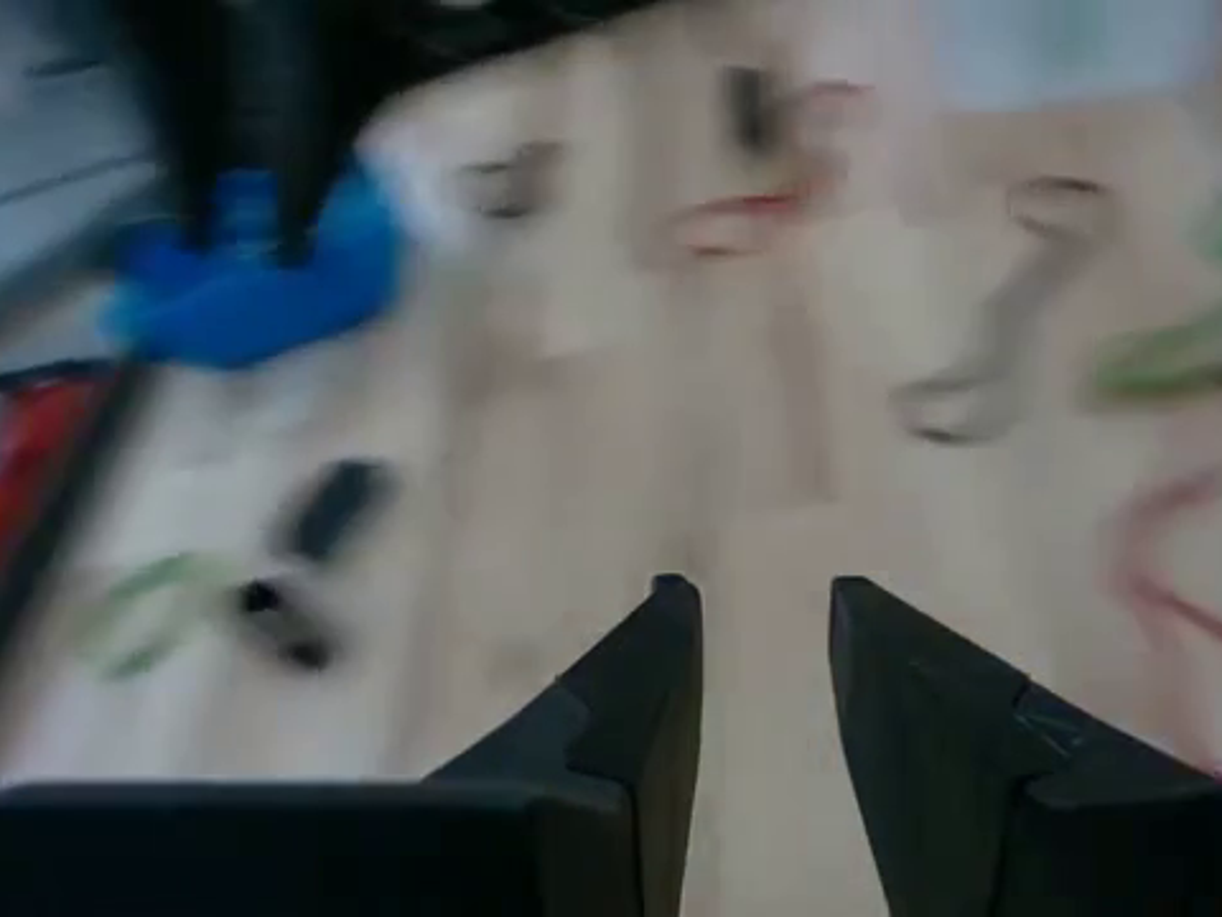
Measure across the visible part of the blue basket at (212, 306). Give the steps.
Physical size ≈ 16.2 cm
Edge pixels: (105, 316), (393, 214)
Apparent size = √((393 − 105)² + (316 − 214)²) = 306 px
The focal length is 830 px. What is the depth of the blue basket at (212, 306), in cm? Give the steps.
Depth = focal length × physical size ÷ apparent size = 830 × 16.2 ÷ 306 = 43.9 cm
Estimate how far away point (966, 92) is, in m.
0.41
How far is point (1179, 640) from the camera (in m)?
0.24
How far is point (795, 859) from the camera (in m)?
0.24
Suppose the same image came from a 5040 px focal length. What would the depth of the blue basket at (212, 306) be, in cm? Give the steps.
Depth = focal length × physical size ÷ apparent size = 5040 × 16.2 ÷ 306 = 266.8 cm
